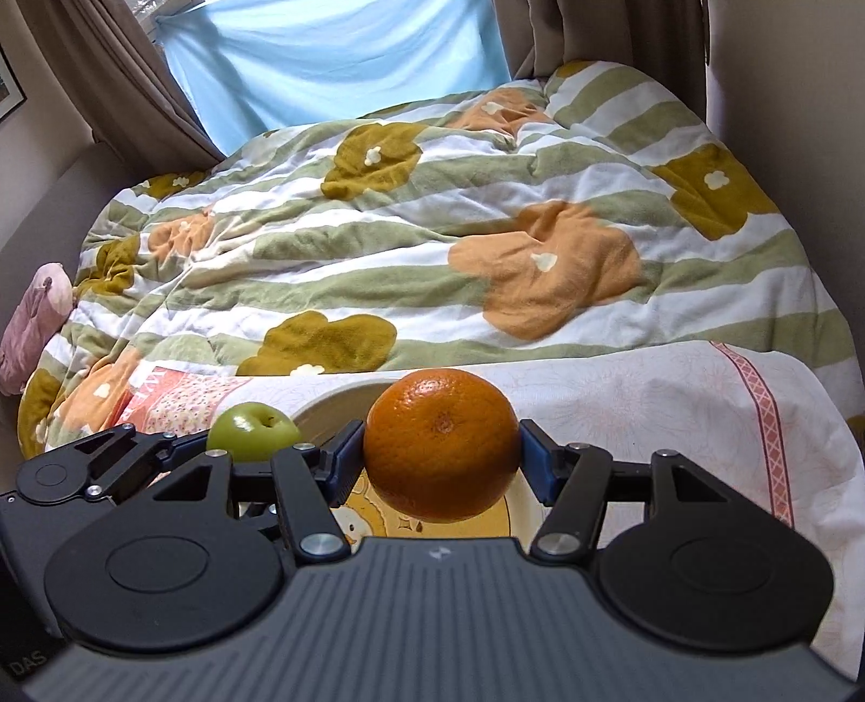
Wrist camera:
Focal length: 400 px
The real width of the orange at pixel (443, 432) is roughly 1.9 inches.
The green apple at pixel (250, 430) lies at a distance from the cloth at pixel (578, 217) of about 22.2 inches.
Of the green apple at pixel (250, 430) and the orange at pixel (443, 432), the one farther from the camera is the green apple.
